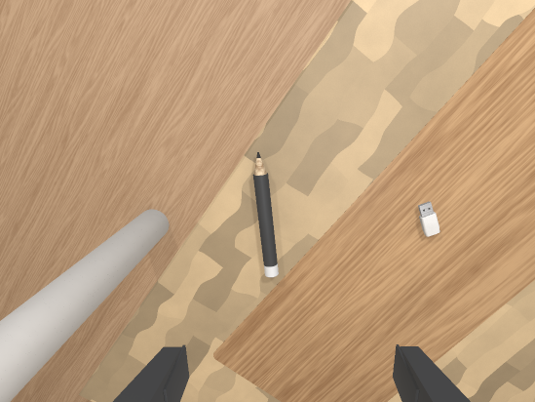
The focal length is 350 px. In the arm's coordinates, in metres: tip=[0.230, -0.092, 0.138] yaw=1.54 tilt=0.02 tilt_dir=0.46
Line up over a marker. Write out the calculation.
Marker: pixel (265, 219)
Where the gripper would land: (288, 201)
Gap right in the image ≈ -0.023 m
Gap up in the image ≈ -0.014 m
Image right, in the arm's axes = (cos(yaw), sin(yaw)) = (cos(1.54), sin(1.54)) = (0.031, 1.000)
Image up, in the arm's axes = (-sin(yaw), cos(yaw)) = (-1.000, 0.031)
Move = gap right × image right + gap up × image up = -0.023 × (0.031, 1.000) + (-0.014) × (-1.000, 0.031) = (0.013, -0.023) m
Target = tip + move = (0.230, -0.092) + (0.013, -0.023) = (0.243, -0.115) m
Distance to move = √(0.013² + (-0.023)²) = 0.026 m
Lined up before moving (within 0.02 m)? 0.026 ≥ 0.02, so no
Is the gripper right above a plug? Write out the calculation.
Plug: pixel (428, 220)
Where the gripper would land: (288, 201)
Gap right in the image ≈ 0.141 m
Gap up in the image ≈ -0.018 m
Image right, in the arm's axes = (cos(yaw), sin(yaw)) = (cos(1.54), sin(1.54)) = (0.031, 1.000)
Image up, in the arm's axes = (-sin(yaw), cos(yaw)) = (-1.000, 0.031)
Move = gap right × image right + gap up × image up = 0.141 × (0.031, 1.000) + (-0.018) × (-1.000, 0.031) = (0.022, 0.140) m
Target = tip + move = (0.230, -0.092) + (0.022, 0.140) = (0.252, 0.048) m
Distance to move = √(0.022² + 0.140²) = 0.142 m
Lined up (within 0.02 m)? 0.142 ≥ 0.02, so no
